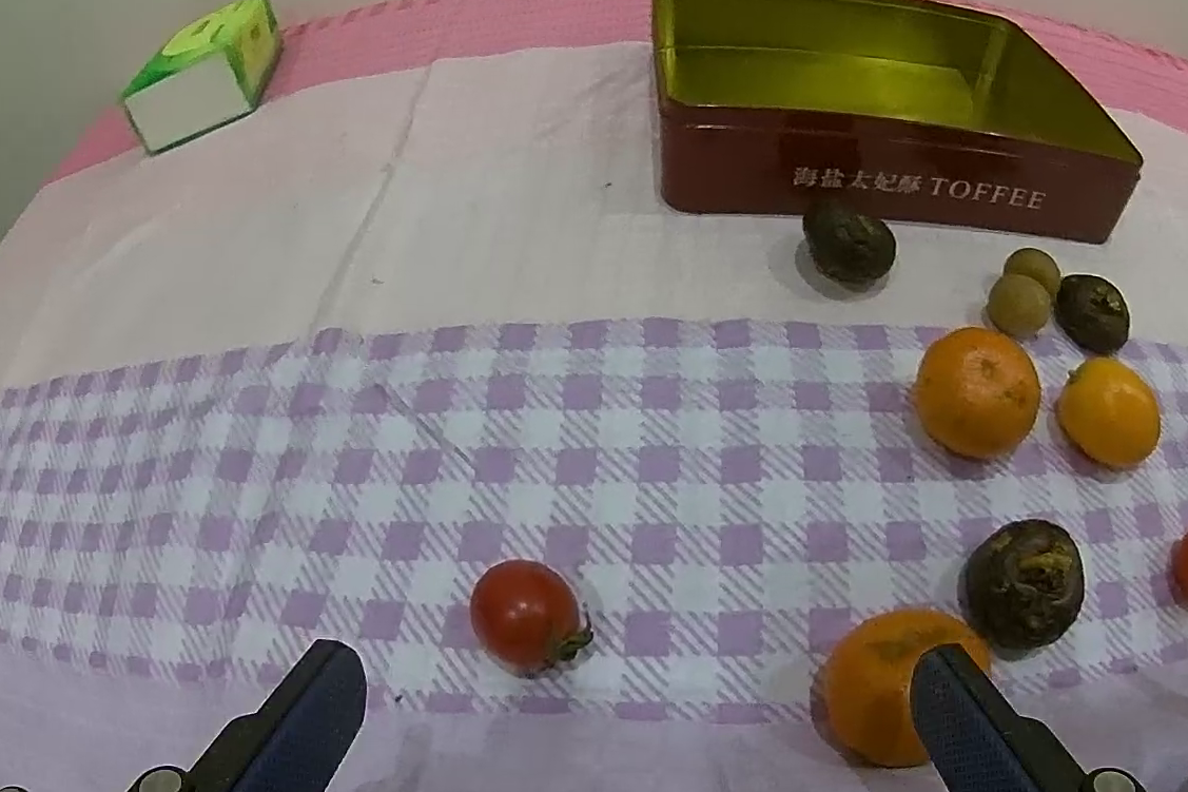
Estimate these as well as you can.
After turning the printed photo 180 degrees, which side of the orange @ [871, 667] is the tomato @ [525, 615] on, left or right?
Answer:
right
Someone behind the camera has a finger on the tomato @ [525, 615]. Should I tell them to slide it right or left to reach the orange @ [871, 667]?
Answer:
right
